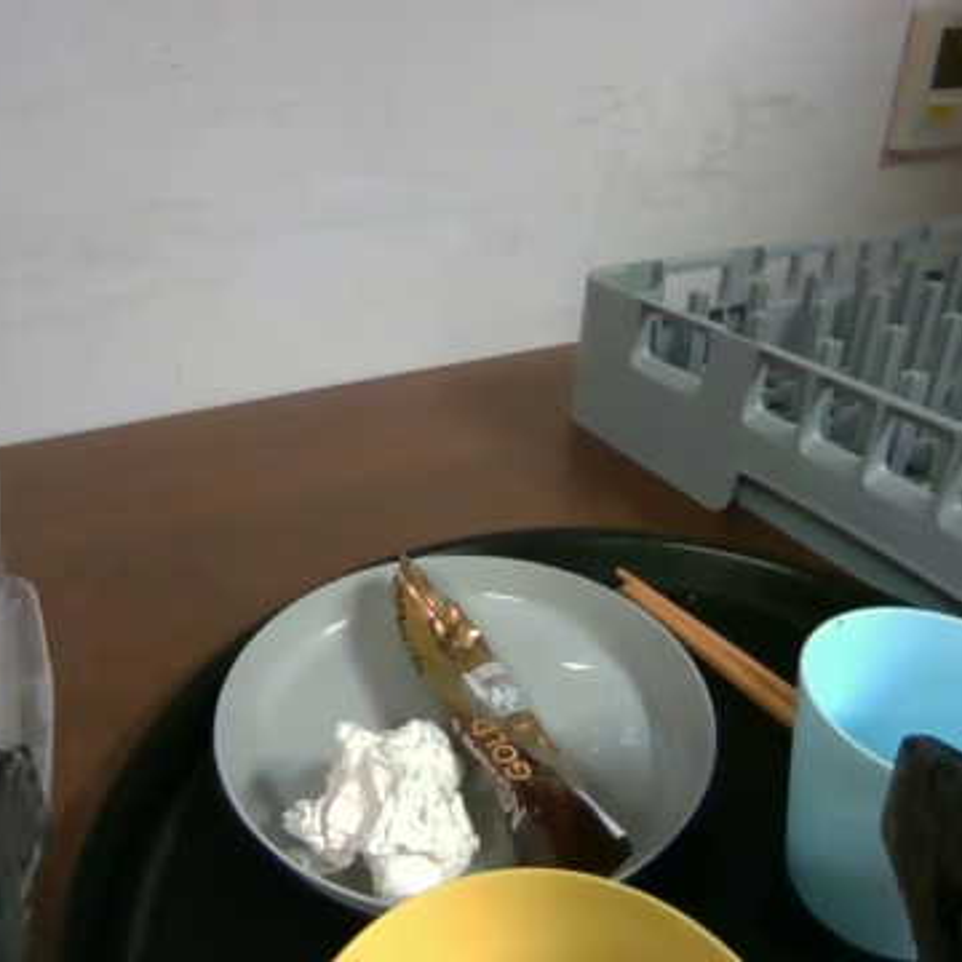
(1) Is the yellow bowl @ (514, 912) within 38 cm of the gripper's fingertips, taking the shortest straight path? Answer in JSON.
Solution: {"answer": true}
(2) The grey plate @ (324, 672) stays put; to reach it, must the yellow bowl @ (514, 912) move farther from the camera or closer to it? Answer in JSON.
Solution: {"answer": "farther"}
(3) To reach the grey plate @ (324, 672), which vertical direction in the picture must the yellow bowl @ (514, 912) travel? Answer in JSON.
Solution: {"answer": "up"}
(4) In the photo, does the grey plate @ (324, 672) lie right or left of the yellow bowl @ (514, 912)? Answer in JSON.
Solution: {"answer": "left"}
(5) Getting the gold-brown wrapper @ (567, 837) to the grey plate @ (324, 672) means moving it which way on screen, right or left? Answer in JSON.
Solution: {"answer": "left"}
(6) which vertical way in the frame should the gripper move to stay clear of the gold-brown wrapper @ (567, 837)? Answer in JSON.
Solution: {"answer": "up"}
